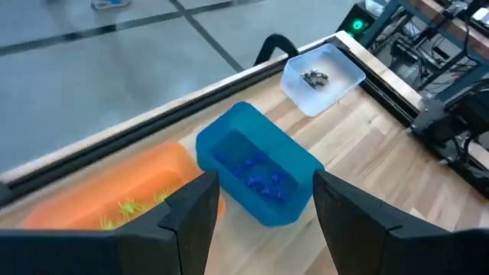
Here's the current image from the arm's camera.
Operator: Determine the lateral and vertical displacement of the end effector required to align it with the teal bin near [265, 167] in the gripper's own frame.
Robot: 2.3 cm right, 14.3 cm down
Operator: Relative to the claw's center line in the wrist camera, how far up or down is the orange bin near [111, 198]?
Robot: 13.8 cm down
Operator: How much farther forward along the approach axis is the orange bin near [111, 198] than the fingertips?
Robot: 19.5 cm
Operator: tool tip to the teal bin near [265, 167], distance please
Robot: 33.5 cm
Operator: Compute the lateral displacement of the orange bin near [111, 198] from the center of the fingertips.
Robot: 19.8 cm left
